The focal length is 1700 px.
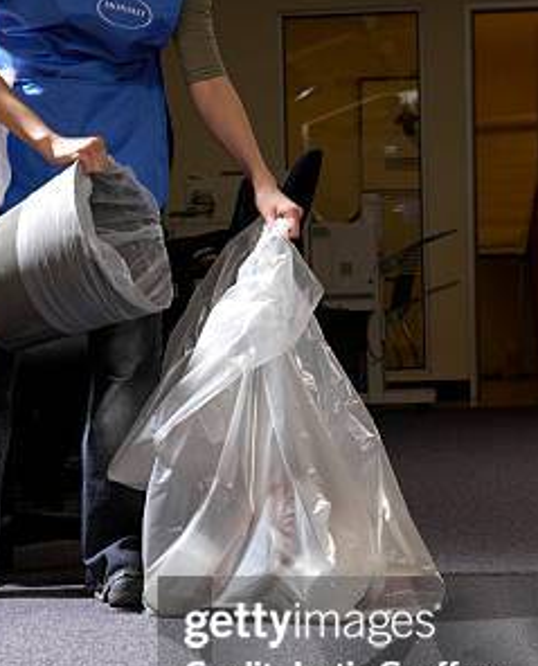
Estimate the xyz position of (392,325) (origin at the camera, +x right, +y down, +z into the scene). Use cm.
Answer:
(61, -4, 839)

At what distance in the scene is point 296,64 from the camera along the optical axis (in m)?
8.43

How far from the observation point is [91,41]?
8.11 ft

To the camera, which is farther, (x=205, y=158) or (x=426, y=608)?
(x=205, y=158)

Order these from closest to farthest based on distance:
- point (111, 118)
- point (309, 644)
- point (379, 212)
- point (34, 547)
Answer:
point (309, 644) → point (111, 118) → point (34, 547) → point (379, 212)

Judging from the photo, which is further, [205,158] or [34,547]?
[205,158]

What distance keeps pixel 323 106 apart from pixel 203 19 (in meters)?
5.91

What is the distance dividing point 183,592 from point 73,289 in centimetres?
43

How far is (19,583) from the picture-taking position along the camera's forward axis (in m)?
2.78

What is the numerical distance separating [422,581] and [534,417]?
15.2 feet

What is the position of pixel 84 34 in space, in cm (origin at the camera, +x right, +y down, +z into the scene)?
(-27, -43, 246)

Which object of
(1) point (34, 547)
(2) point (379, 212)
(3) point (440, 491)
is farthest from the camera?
(2) point (379, 212)

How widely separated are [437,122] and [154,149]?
596 centimetres

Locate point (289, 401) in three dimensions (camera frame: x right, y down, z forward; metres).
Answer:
(0.03, 0.09, 2.18)

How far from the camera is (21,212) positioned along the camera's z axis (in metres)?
2.25

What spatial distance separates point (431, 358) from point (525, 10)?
1.73 metres

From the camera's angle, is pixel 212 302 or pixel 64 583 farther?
pixel 64 583

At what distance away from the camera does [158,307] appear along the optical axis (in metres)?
2.39

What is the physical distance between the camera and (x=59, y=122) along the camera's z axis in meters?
2.46

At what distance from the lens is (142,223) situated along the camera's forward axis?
2385 mm

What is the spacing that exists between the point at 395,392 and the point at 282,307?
5.90 meters

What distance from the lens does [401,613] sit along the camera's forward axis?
7.25 ft

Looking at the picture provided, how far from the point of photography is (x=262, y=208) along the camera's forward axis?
240 centimetres
